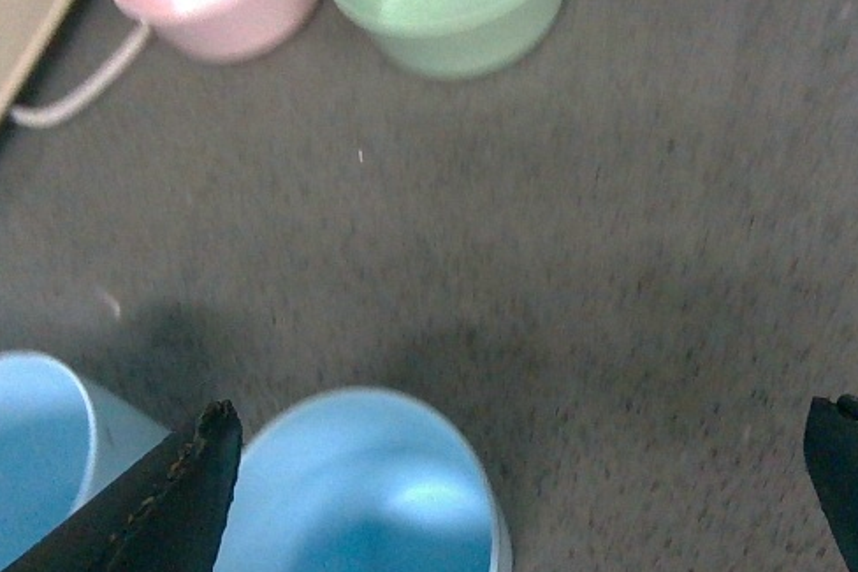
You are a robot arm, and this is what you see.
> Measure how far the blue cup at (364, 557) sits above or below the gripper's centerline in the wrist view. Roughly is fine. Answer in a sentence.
Offset is 14 cm down.
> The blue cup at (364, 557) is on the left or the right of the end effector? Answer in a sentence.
I'd say left.
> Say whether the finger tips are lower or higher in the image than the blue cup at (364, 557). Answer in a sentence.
In the image, the finger tips appear higher than the blue cup at (364, 557).
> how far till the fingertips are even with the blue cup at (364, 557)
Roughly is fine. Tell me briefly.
Something like 8 cm.
